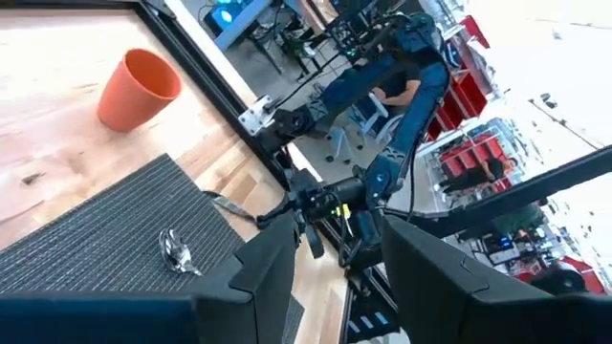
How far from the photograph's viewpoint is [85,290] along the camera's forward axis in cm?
31.6

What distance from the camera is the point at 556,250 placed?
406.8cm

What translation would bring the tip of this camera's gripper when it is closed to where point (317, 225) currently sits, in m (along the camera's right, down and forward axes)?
(0.013, 0.101, 0.629)

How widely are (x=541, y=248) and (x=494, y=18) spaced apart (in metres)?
3.451

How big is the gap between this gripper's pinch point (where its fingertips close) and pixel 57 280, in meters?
0.333

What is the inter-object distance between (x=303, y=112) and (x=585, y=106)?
519.9cm

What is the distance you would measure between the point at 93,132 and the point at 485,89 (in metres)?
5.316

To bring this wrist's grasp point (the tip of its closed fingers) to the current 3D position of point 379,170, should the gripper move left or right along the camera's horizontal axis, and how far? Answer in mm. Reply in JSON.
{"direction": "right", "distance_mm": 113}

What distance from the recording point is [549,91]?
4.375m

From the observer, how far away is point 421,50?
20.45 inches

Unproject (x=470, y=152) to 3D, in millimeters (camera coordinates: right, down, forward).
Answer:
(2457, -338, 4653)

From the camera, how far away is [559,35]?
14.010 ft

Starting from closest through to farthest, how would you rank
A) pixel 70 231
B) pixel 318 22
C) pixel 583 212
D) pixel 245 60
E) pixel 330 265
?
1. pixel 70 231
2. pixel 330 265
3. pixel 318 22
4. pixel 245 60
5. pixel 583 212

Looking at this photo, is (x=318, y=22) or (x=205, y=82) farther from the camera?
(x=318, y=22)

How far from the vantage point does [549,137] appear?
422.2 centimetres

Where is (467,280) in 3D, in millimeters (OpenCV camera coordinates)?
(32, 21, 62)

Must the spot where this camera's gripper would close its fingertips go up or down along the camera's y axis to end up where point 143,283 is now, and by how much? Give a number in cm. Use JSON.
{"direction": "down", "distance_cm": 11.0}

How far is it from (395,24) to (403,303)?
560 millimetres

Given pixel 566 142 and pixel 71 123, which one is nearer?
pixel 71 123

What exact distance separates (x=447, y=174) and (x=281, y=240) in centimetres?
512.3

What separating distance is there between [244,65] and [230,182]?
90.70 inches

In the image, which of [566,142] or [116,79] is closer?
[116,79]

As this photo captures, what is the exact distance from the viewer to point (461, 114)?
171.93 inches

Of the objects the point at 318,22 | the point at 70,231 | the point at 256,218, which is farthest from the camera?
the point at 318,22

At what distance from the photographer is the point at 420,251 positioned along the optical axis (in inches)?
2.96

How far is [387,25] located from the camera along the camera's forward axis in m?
0.548

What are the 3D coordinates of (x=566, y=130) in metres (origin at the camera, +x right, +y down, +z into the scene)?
(3.477, -0.597, 4.122)
